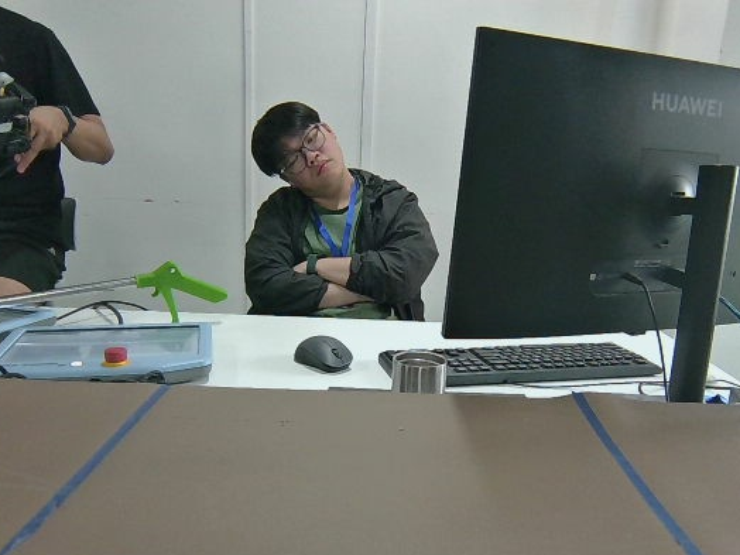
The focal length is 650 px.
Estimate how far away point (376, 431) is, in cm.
55.0
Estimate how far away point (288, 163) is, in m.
1.356
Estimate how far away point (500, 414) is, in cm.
60.4
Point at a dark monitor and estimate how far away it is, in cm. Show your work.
Position in the image: (588, 137)
Edge pixels: (622, 331), (657, 55)
Size in the image = √((657 - 622)² + (331 - 55)²) = 278 px
True size ≈ 31.2 cm
Depth = focal length × true size / size in the image = 650 × 31.2 / 278 = 72.9 cm
